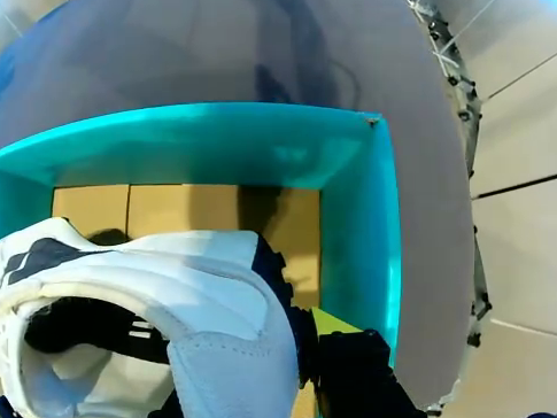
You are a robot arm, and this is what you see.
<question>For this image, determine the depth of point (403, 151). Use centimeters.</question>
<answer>27 cm</answer>
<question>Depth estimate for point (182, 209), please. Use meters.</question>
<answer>0.24 m</answer>
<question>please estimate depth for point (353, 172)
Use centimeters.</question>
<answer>16 cm</answer>
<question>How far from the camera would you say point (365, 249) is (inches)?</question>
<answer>5 in</answer>
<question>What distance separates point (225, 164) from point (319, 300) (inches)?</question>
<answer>6 in</answer>
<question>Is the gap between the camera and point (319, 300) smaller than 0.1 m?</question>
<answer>No</answer>
